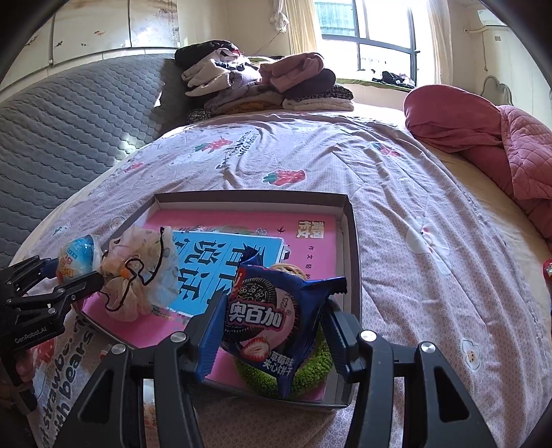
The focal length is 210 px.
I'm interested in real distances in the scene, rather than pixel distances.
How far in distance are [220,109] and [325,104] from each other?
0.61 m

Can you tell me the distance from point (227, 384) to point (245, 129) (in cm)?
69.1

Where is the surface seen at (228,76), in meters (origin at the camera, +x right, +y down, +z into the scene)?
(-0.257, -0.924, 0.903)

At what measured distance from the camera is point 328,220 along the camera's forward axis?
251 millimetres

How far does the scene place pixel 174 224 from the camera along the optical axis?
0.940 feet

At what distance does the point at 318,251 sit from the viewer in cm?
21.6

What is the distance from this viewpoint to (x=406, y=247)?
0.681 feet

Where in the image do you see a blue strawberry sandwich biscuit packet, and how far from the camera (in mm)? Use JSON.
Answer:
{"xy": [273, 324], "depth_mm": 94}

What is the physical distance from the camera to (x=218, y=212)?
11.51 inches

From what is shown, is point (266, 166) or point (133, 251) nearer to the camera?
point (133, 251)

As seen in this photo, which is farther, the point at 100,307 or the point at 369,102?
the point at 369,102

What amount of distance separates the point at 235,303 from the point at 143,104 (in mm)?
1192

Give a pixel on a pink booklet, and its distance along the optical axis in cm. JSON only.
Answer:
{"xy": [311, 238], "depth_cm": 23.3}

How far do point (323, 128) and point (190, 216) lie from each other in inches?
18.56

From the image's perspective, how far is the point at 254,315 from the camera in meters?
0.10

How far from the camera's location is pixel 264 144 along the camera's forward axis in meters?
0.49

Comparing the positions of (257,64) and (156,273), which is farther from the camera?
(257,64)

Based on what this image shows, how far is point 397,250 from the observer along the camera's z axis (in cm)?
20.8

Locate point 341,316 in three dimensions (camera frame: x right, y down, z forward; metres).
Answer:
(0.030, 0.033, 0.086)
